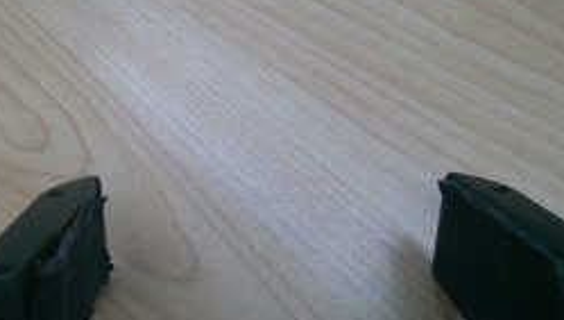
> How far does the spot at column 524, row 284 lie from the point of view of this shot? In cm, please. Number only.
7.2
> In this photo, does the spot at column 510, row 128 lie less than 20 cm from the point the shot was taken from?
yes
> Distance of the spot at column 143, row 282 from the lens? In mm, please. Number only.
102
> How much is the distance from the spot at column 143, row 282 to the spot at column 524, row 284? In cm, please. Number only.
7.0
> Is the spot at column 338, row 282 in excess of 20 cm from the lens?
no
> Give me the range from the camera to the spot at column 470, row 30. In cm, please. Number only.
14.8
